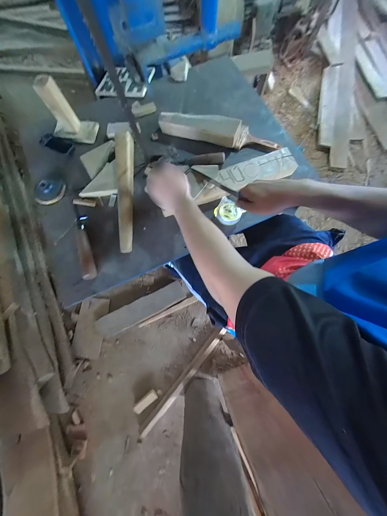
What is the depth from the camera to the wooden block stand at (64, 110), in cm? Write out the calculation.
Edge pixels: (33, 81), (94, 142)
Actual size across the view ≈ 25.5 cm
Apparent size = √((94 - 33)² + (142 - 81)²) = 86 px
Focal length ≈ 190 px
Depth = focal length · actual size / apparent size = 190 · 25.5 / 86 = 56.3 cm
